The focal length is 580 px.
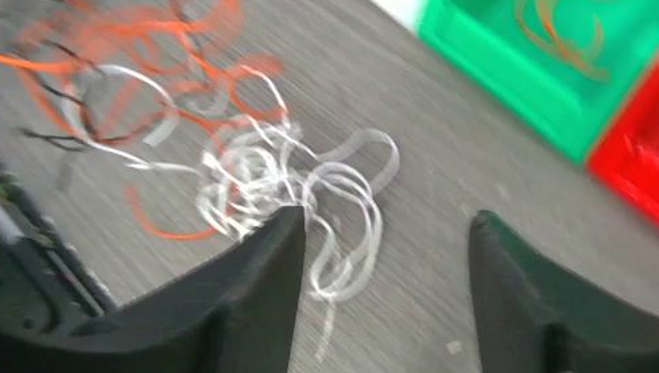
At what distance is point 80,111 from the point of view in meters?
0.430

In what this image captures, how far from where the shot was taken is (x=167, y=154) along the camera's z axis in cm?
39.3

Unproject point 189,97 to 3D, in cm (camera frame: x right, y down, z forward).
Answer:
(-9.3, -6.0, 40.2)

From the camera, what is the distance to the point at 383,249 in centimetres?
32.3

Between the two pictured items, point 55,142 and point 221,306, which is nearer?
point 221,306

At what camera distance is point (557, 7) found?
0.330m

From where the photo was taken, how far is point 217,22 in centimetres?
41.6

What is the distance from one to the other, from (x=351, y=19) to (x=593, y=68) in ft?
0.515

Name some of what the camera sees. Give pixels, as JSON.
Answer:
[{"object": "white cables", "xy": [290, 175]}]

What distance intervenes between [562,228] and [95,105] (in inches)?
12.79

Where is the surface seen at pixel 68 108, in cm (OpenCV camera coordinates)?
(-18.4, -5.7, 43.4)

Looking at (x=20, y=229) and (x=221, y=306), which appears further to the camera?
(x=20, y=229)

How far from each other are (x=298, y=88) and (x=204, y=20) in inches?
3.89

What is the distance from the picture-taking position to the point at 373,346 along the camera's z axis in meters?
0.309

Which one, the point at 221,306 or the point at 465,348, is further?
the point at 465,348

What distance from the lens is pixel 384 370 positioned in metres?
0.303

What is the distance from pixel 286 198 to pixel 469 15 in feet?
0.505

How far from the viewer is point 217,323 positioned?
0.266 ft
